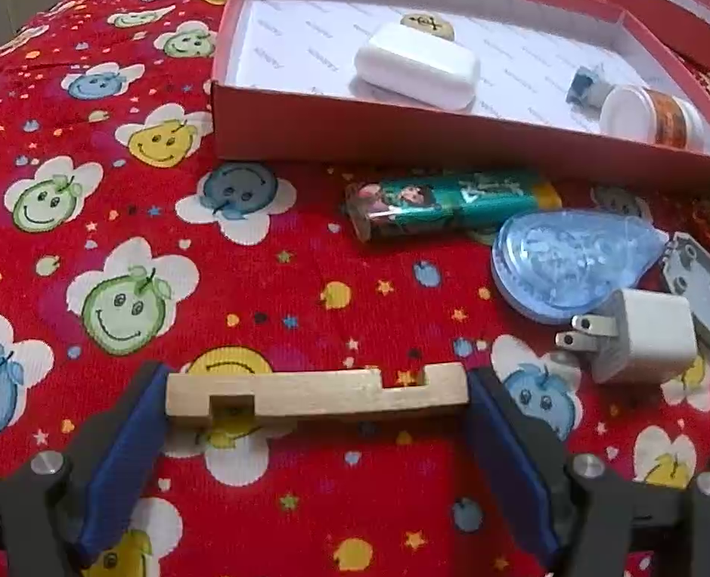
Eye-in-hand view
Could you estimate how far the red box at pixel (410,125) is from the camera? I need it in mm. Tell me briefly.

Looks like 149 millimetres.

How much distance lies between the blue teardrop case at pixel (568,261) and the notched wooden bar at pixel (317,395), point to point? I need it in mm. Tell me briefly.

Around 94 millimetres, point to point.

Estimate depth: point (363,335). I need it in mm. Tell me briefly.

Looks like 133 millimetres.

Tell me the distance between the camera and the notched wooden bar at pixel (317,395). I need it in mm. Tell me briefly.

Its depth is about 112 millimetres.

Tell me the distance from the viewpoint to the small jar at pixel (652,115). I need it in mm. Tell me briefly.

161 millimetres, roughly.

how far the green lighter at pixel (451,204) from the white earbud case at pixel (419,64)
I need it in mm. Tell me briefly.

It's about 73 millimetres.

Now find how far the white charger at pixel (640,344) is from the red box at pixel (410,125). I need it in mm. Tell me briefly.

That's roughly 102 millimetres.

